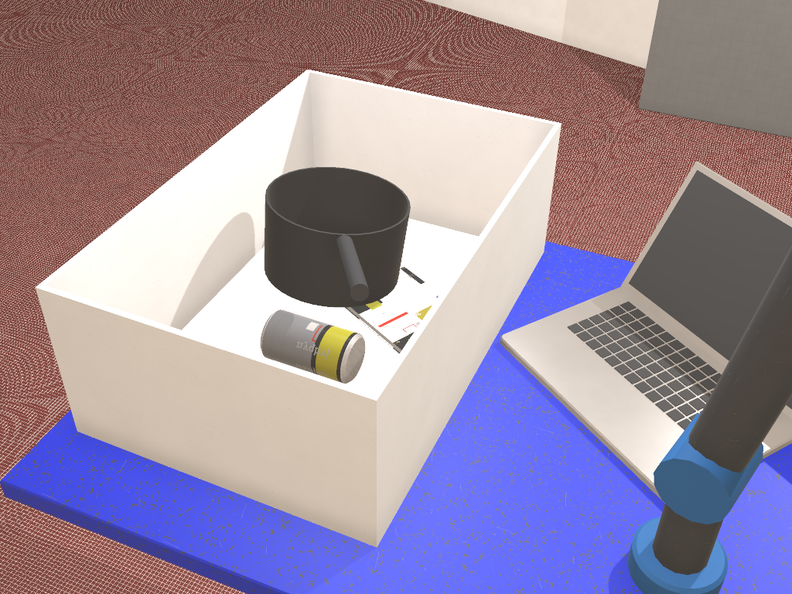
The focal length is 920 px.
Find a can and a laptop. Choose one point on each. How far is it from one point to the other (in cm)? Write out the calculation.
Can: at (312, 346), depth ≈ 115.3 cm
Laptop: at (664, 324), depth ≈ 126.8 cm
Difference across the image ≈ 47.3 cm
Depth difference = 126.8 - 115.3 = 11.5 cm
Total distance = √(difference across the image² + depth difference²) = √(47.3² + 11.5²) = 48.7 cm
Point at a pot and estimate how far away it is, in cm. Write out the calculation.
Position in the image: (317, 253)
Edges: (265, 235), (404, 239)
Size in pixels = √((404 - 265)² + (239 - 235)²) = 139 px
Actual size ≈ 18.9 cm
Distance = focal length × actual size / size in pixels = 920 × 18.9 / 139 = 125.1 cm
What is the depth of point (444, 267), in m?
1.38
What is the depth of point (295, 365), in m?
1.18
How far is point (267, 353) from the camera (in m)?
1.18
